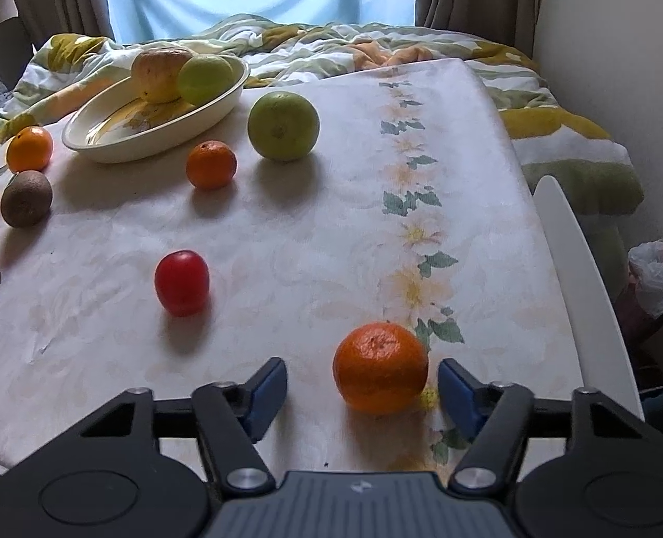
In this image, the depth of pixel (210, 257) is roughly 21.9 cm.
distance from pixel (248, 104) to pixel (612, 170) is roughly 46.9 cm
Seen from the camera, pixel (612, 170) lies further off than pixel (174, 236) by about 18.2 cm.
